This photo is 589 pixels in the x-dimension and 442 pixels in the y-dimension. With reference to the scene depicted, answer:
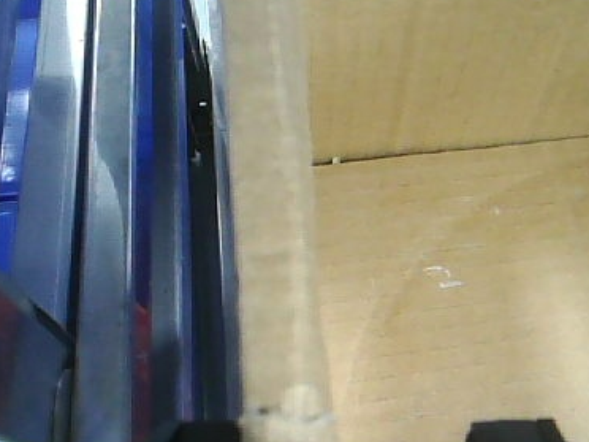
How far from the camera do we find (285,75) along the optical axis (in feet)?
0.35

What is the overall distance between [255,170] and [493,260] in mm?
223

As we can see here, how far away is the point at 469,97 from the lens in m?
0.29

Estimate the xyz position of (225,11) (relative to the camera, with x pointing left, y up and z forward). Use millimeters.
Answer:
(9, 28, 108)

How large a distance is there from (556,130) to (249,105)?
0.25m

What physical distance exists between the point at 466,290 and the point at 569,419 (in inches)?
2.36

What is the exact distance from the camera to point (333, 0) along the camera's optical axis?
0.796 feet

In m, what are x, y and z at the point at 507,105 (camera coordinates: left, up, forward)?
(-0.082, 0.045, 0.300)

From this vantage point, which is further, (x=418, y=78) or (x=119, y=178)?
(x=119, y=178)

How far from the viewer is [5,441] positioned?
0.845 feet

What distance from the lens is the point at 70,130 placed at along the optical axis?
1.219ft

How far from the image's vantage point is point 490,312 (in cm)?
29.4

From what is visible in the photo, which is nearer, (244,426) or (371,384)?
(244,426)

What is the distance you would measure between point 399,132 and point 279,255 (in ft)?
0.73

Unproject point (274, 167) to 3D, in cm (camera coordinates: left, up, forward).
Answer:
(0.3, 0.7, 10.1)

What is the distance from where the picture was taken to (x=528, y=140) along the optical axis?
327mm

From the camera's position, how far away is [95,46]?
0.39 metres

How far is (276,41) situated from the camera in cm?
10.8

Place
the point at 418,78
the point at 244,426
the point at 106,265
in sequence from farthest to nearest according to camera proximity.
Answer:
1. the point at 106,265
2. the point at 418,78
3. the point at 244,426

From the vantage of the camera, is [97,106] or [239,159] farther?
[97,106]

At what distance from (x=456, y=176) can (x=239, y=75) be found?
0.755 ft

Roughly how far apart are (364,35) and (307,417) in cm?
19.2

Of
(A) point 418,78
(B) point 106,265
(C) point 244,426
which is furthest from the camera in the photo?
(B) point 106,265
